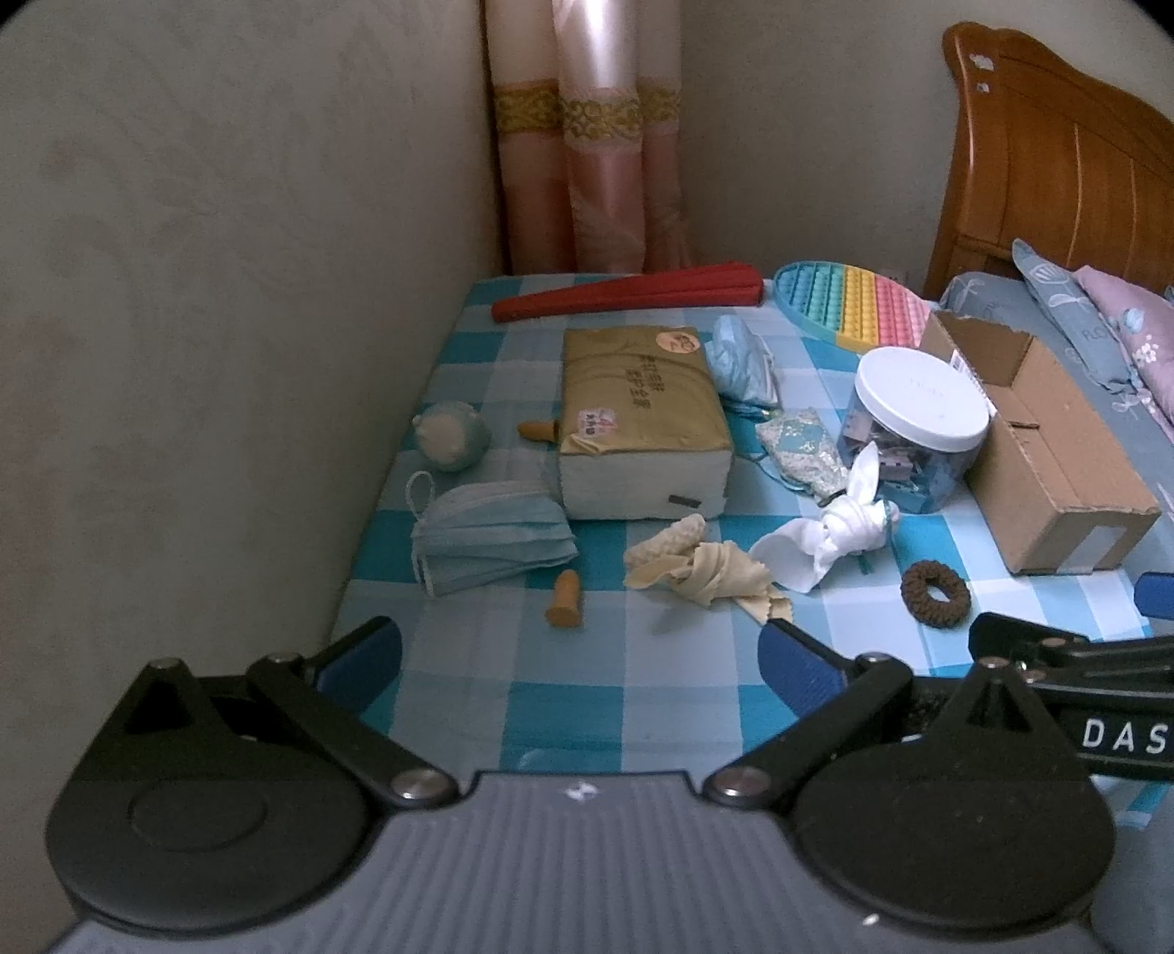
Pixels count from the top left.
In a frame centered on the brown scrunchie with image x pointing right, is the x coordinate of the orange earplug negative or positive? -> Negative
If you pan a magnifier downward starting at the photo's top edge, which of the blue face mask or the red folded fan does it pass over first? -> The red folded fan
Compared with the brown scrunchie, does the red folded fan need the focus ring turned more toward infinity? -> Yes
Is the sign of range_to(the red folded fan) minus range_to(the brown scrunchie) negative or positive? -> Positive
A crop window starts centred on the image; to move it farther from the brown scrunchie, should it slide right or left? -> Left
